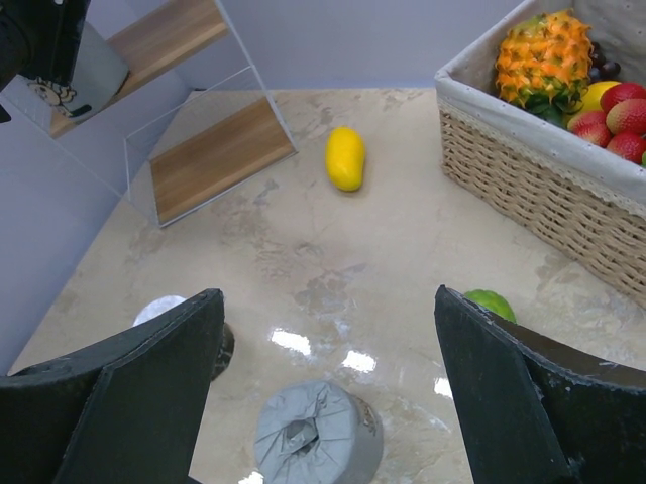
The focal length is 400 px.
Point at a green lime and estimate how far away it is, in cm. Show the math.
Location: (501, 303)
Edge pixels: (471, 290), (513, 312)
Size in pixels = √((513 − 471)² + (312 − 290)²) = 47 px
Physical size ≈ 4.9 cm
Depth = focal length × physical size / size in pixels = 400 × 4.9 / 47 = 41.7 cm
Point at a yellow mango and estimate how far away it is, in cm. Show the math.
Location: (346, 150)
Edge pixels: (326, 159), (363, 159)
Size in pixels = 363 − 326 = 37 px
Physical size ≈ 5.9 cm
Depth = focal length × physical size / size in pixels = 400 × 5.9 / 37 = 63.8 cm
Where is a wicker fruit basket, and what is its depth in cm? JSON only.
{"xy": [563, 187], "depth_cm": 41.4}
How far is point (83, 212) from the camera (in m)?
0.793
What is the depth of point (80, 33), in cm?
37.9
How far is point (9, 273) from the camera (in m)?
0.695
